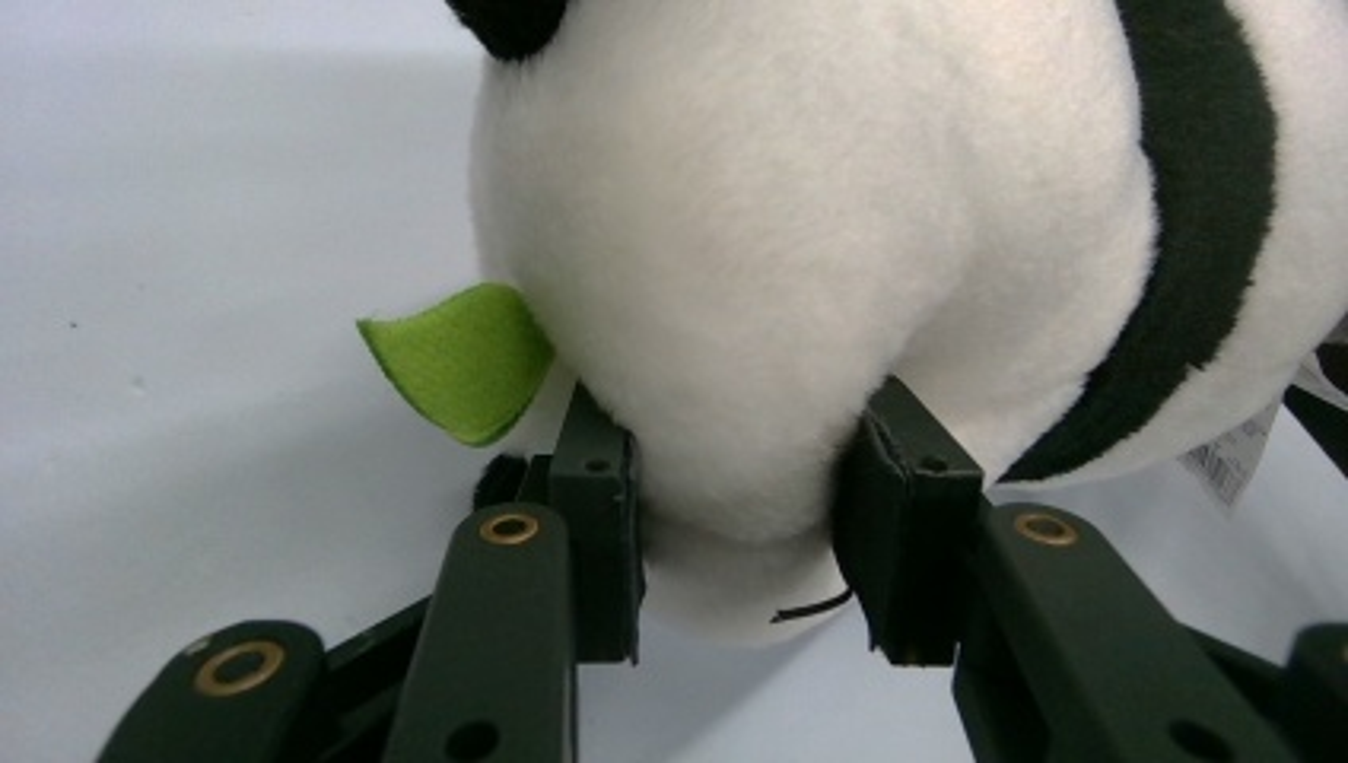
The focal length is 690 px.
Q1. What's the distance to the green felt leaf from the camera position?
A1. 3.5 inches.

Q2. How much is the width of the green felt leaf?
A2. 0.8 inches.

